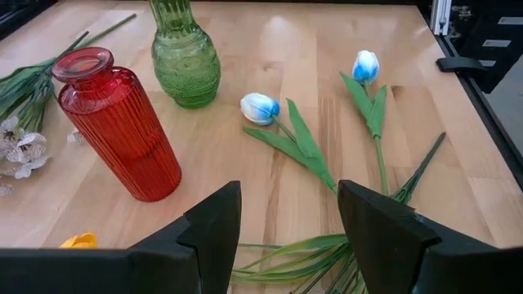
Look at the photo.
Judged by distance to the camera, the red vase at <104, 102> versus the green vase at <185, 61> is closer.
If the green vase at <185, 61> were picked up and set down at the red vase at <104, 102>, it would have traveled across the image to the left.
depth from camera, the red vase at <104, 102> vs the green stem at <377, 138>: closer
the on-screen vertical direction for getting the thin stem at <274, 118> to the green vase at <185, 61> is up
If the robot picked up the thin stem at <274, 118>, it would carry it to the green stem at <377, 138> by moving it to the right in the frame.
